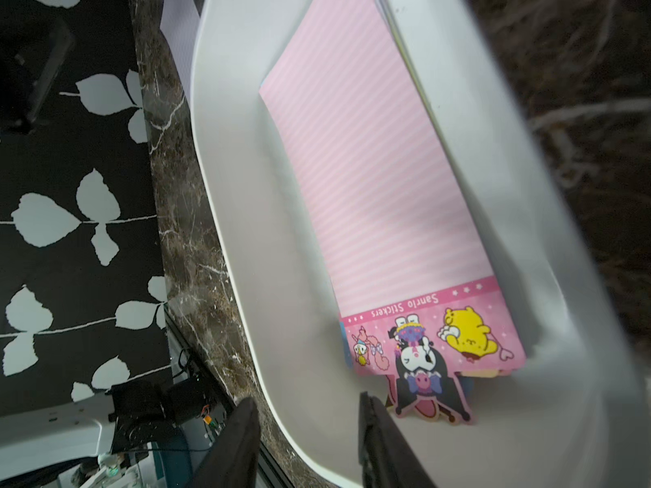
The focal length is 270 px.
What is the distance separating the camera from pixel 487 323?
0.120 meters

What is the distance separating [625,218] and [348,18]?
149 millimetres

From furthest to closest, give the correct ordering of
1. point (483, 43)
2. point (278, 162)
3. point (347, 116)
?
point (278, 162), point (347, 116), point (483, 43)

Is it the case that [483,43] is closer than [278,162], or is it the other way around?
[483,43]

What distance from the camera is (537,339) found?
0.385 feet

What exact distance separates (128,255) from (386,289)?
689 mm

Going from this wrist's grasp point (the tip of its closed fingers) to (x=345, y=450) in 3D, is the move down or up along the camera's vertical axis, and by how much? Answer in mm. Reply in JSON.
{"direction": "down", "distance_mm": 47}

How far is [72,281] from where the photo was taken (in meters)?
0.560

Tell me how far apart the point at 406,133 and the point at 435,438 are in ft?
0.440

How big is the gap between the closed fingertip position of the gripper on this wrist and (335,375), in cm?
9.2

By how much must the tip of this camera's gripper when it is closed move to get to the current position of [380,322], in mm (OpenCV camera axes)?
(38, -10, 68)

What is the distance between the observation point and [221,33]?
16.8 cm

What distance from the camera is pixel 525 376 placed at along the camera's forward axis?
11.9 centimetres

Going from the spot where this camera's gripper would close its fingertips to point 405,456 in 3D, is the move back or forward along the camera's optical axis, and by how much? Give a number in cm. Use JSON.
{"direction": "back", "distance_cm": 2.7}

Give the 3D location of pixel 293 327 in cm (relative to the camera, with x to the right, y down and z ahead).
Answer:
(-2.2, 5.4, 18.5)

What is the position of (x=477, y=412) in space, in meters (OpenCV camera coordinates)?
(0.066, 0.069, 0.124)

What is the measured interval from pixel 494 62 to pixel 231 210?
0.157 m

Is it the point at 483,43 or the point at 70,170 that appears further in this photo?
the point at 70,170

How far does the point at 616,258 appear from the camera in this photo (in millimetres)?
100

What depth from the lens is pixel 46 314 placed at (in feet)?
1.768

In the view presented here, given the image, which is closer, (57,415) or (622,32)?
(622,32)

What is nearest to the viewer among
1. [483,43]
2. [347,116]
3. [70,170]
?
[483,43]

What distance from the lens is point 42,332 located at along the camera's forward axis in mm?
537

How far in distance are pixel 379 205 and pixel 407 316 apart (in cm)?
5.8

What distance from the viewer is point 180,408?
42.8cm

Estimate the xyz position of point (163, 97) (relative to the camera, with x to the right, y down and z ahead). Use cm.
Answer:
(-27.1, -22.8, 44.4)

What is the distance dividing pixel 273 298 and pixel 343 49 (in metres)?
0.148
